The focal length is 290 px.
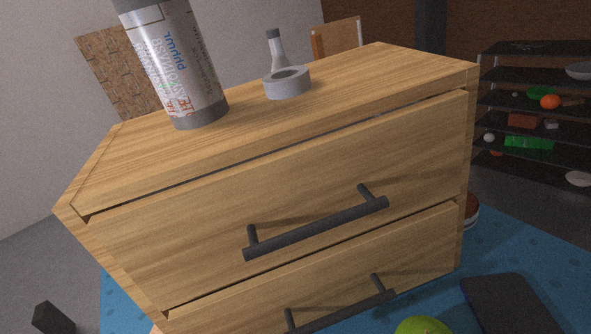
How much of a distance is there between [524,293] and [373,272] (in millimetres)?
186

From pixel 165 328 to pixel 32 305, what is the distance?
2.108 m

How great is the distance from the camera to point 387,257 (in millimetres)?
340

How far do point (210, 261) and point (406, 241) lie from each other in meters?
0.216

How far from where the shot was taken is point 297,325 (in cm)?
35.8

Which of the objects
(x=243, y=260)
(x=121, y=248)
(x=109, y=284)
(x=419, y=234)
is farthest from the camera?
(x=109, y=284)

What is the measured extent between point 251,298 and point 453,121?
0.268m

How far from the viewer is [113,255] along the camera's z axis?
0.793 feet

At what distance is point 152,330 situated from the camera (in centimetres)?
38.8

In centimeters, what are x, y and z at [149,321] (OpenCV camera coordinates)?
(-22.7, 24.0, 45.6)

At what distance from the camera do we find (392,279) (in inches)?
14.32

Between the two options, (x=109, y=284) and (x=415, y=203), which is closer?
(x=415, y=203)

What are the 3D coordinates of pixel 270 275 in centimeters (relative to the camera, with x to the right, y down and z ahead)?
(-2.7, 11.5, 31.1)

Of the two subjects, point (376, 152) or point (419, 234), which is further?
point (419, 234)

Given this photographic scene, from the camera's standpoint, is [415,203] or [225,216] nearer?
[225,216]

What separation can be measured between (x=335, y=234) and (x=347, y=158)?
8.7cm

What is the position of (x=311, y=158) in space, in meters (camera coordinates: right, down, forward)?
(0.013, -0.007, 0.248)

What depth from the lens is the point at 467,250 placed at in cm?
42.8

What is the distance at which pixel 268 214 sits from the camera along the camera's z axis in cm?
26.4

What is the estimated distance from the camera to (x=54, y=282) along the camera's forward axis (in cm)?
185.7

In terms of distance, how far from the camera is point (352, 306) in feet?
1.040

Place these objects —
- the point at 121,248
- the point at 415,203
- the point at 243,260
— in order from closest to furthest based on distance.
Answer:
the point at 121,248 < the point at 243,260 < the point at 415,203

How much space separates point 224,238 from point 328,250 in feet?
0.387
